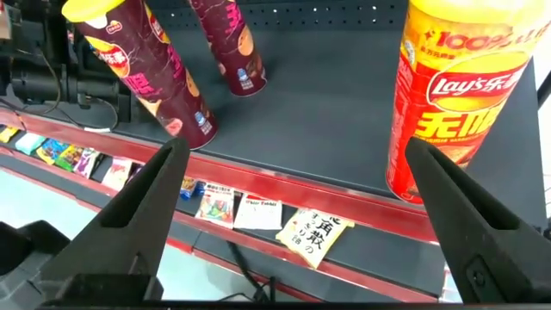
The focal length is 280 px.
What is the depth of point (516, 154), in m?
0.281
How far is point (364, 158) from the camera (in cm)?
32.3
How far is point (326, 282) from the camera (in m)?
1.000
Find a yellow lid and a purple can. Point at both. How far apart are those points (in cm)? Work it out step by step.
Yellow lid: pixel (77, 13), depth ≈ 23.6 cm
Purple can: pixel (228, 34), depth ≈ 34.9 cm
Gap in the image plane ≈ 11.3 cm
Depth gap = 34.9 - 23.6 = 11.3 cm
Total distance = √(gap in the image plane² + depth gap²) = √(11.3² + 11.3²) = 16.0 cm
